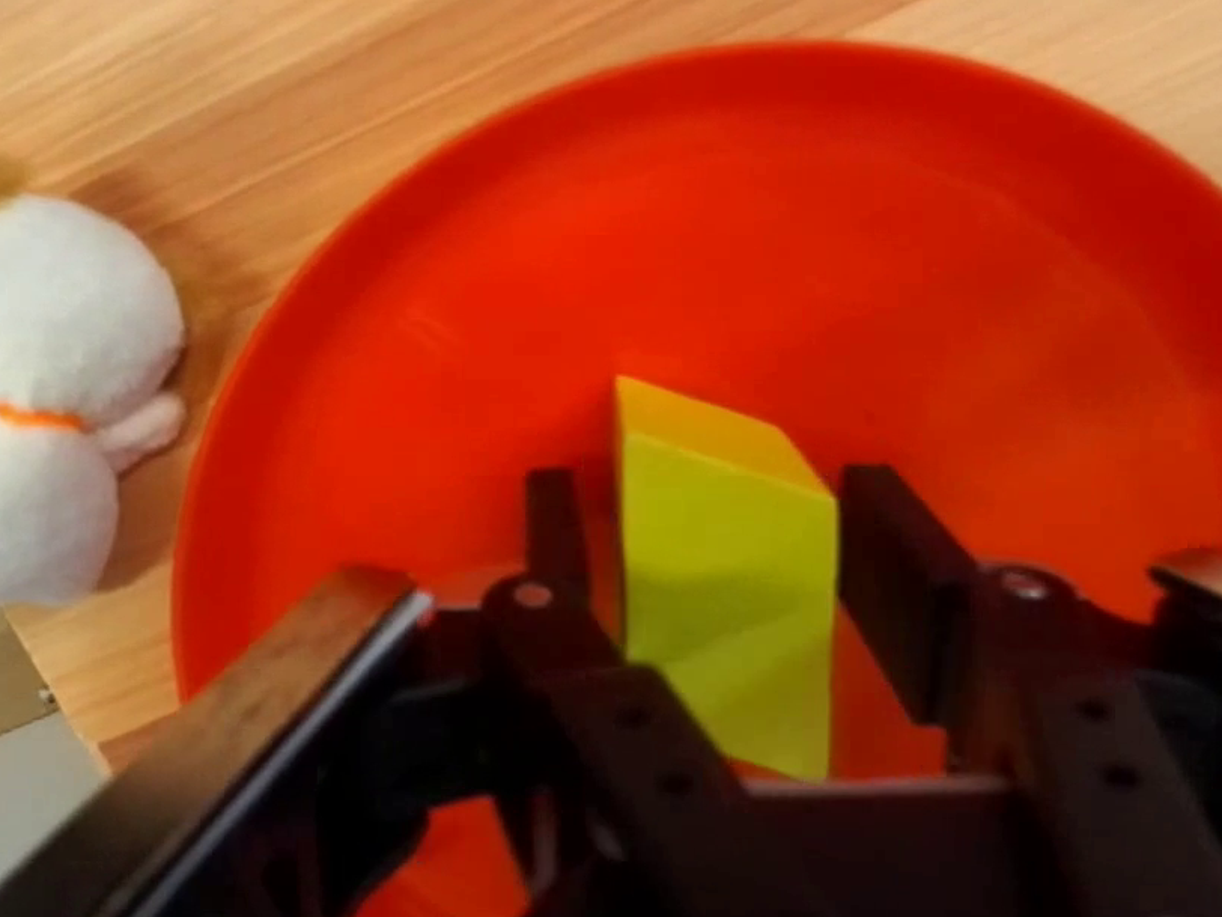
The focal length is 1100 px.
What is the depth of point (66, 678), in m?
0.200
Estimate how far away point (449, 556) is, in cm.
19.0
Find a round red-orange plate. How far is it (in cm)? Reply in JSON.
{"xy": [834, 232], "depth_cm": 17.0}
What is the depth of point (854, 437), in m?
0.180
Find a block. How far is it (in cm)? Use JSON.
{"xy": [727, 508], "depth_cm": 15.4}
